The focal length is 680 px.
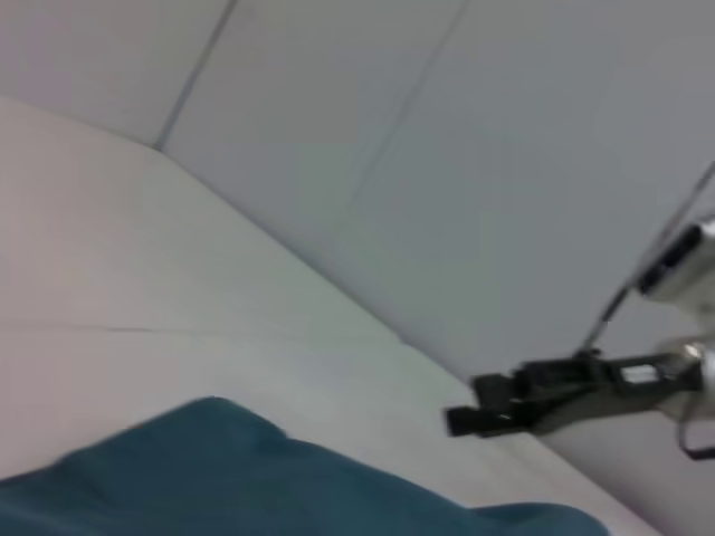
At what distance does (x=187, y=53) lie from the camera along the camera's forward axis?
1096 millimetres

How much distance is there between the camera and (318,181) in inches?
39.81

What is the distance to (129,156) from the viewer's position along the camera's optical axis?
996 mm

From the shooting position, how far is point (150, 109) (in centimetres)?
110.2

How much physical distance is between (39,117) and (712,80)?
2.732 ft

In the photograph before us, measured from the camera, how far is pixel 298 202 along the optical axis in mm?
1025

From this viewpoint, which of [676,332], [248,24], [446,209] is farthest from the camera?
[248,24]

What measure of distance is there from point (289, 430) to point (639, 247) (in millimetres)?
507

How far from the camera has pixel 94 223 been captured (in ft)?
2.164

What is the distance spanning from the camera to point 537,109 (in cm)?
86.6

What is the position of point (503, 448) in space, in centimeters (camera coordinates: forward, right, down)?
(70.5, 15.7, 18.1)

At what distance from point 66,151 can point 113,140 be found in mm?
198

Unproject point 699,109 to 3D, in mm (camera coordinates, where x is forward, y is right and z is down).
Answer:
(779, 395, -185)

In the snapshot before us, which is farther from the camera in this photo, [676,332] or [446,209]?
[446,209]

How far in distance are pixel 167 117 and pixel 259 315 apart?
1.933 feet

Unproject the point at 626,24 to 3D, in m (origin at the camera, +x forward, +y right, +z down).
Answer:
(0.826, 0.331, -0.300)

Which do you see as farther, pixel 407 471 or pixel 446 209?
pixel 446 209

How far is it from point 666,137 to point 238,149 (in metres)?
0.618

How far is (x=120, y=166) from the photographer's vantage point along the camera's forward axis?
2.998ft

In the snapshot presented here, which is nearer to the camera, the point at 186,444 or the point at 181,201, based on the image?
the point at 186,444

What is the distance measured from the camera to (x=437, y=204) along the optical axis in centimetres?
91.7

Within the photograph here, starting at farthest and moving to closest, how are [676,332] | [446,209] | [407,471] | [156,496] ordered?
[446,209] → [676,332] → [407,471] → [156,496]

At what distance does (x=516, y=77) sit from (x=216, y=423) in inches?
25.69
